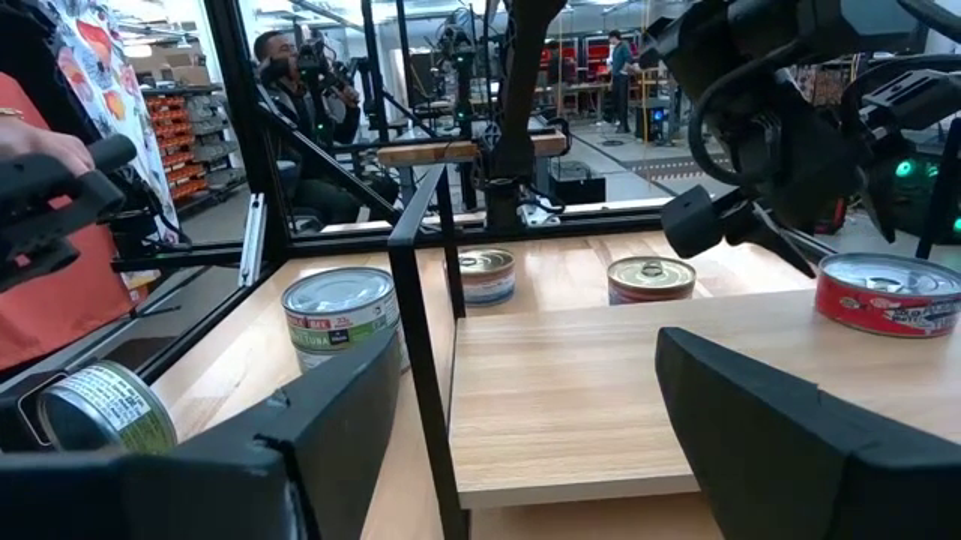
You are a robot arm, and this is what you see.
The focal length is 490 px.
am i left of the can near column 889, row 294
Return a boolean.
true

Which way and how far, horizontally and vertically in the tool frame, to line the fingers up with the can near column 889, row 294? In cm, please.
27.0 centimeters right, then 7.7 centimeters down

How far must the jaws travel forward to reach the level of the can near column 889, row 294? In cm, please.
21.2 centimeters

